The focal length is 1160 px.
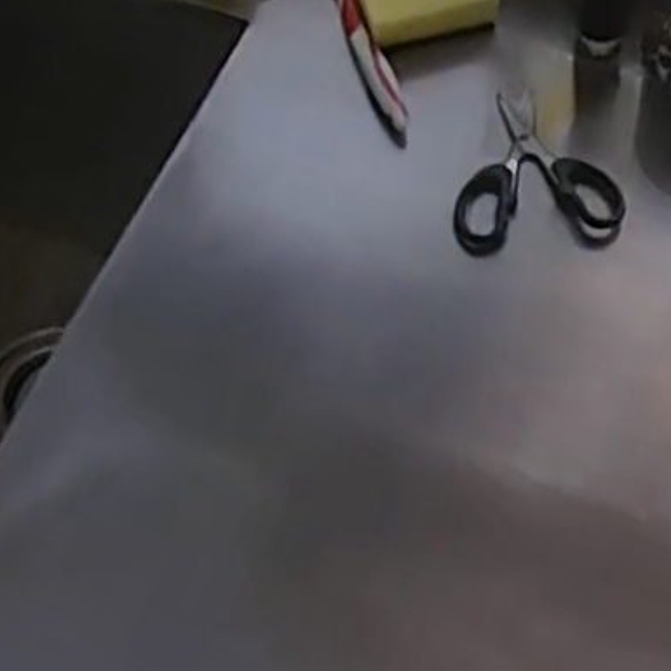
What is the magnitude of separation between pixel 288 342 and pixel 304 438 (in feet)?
0.164

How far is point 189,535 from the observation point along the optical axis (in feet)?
1.828

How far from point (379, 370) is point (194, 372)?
0.092m

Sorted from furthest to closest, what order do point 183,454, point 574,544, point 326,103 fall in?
point 326,103 > point 183,454 > point 574,544

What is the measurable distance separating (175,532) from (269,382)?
3.35 inches

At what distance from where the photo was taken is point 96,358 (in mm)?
585

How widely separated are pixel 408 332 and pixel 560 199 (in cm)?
11.6

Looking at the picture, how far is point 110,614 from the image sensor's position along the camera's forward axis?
21.39 inches

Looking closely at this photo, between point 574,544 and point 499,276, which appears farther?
point 499,276

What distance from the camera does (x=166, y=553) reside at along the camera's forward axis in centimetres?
55.5

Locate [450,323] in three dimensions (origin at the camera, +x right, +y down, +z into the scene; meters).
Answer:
(0.061, -0.006, 0.605)

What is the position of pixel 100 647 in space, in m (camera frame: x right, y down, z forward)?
(-0.107, 0.142, 0.537)

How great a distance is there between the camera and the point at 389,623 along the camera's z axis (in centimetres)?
51.6

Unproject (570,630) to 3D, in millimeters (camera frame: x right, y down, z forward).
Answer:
(102, 127, 494)

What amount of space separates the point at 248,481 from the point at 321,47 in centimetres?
26.9

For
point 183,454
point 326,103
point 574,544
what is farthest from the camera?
point 326,103

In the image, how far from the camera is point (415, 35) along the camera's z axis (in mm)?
682

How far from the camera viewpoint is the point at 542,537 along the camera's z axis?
51.0 centimetres

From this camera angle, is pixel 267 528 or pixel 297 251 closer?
pixel 267 528

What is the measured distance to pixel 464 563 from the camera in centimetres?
51.7

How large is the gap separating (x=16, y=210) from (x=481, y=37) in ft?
1.920

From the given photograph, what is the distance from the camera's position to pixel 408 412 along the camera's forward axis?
1.926 feet
